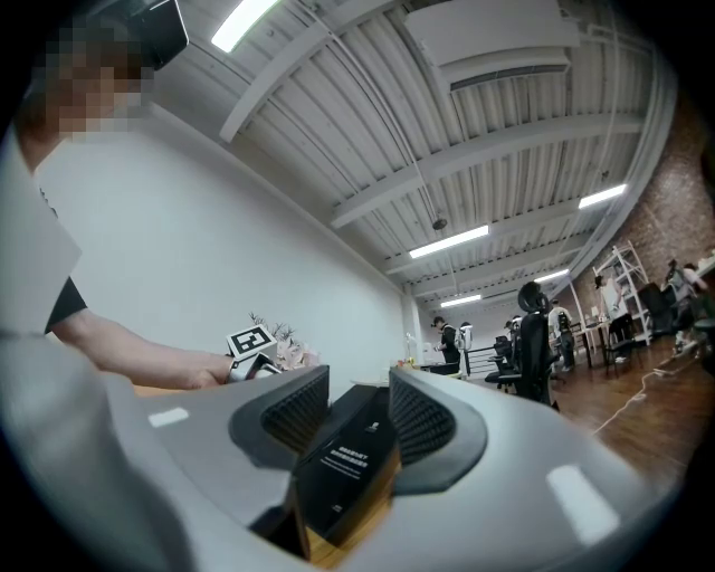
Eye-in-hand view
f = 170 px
<question>Which object has the greater depth, point column 277, row 288 or point column 492, row 253?</question>
<answer>I think point column 492, row 253.</answer>
<question>hey which is further back, point column 276, row 293 or point column 339, row 194</question>
<answer>Point column 339, row 194, I'd say.</answer>
<question>Point column 370, row 222 or point column 482, row 173, farther from camera?</question>
<answer>The farther one is point column 370, row 222.</answer>
<question>How much distance separates the camera from point column 315, row 227 (feet)? No need to be exact.</question>
<answer>Around 7 feet.</answer>
